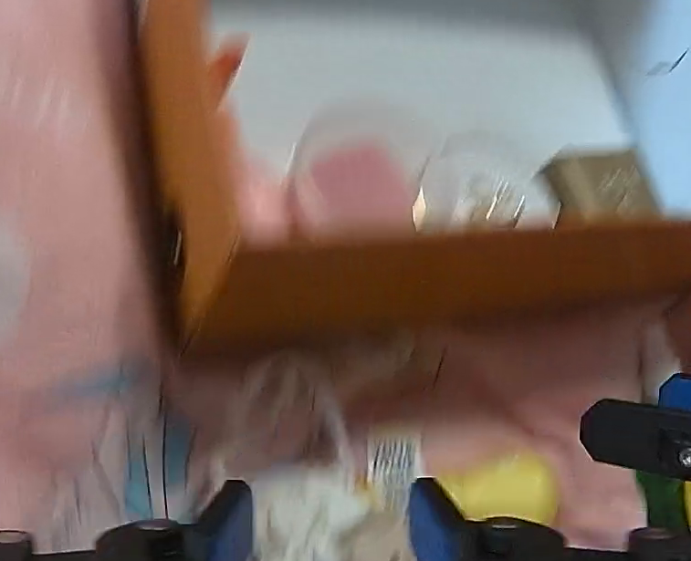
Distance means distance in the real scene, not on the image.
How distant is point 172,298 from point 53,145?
0.220ft

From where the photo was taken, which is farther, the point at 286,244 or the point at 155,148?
the point at 155,148

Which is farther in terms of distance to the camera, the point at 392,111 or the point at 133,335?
the point at 392,111

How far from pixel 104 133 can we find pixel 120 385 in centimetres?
9.0

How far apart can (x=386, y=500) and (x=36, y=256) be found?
14.7 cm

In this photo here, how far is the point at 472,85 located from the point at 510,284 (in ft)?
0.51

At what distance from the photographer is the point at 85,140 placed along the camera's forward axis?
0.720 ft

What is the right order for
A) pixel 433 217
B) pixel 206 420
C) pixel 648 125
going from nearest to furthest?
pixel 206 420, pixel 433 217, pixel 648 125

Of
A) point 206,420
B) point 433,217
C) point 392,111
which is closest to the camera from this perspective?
point 206,420

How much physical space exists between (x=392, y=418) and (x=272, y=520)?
8.8cm

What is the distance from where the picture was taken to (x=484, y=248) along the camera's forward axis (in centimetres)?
19.1

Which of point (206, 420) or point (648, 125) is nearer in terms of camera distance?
point (206, 420)

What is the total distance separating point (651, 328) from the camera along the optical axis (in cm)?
33.2

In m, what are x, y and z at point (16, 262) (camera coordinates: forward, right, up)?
(0.185, -0.097, 0.007)

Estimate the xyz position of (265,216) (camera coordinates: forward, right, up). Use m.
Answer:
(0.245, -0.029, 0.023)

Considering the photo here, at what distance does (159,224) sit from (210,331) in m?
0.05

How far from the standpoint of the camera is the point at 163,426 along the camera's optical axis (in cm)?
23.7

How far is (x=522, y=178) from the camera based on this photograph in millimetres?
310

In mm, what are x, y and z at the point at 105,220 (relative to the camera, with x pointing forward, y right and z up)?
(216, -79, 21)

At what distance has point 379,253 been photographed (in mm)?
174

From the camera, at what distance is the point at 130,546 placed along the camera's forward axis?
0.287 ft

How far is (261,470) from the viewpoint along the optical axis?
0.794 feet

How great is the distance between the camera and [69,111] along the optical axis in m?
0.22
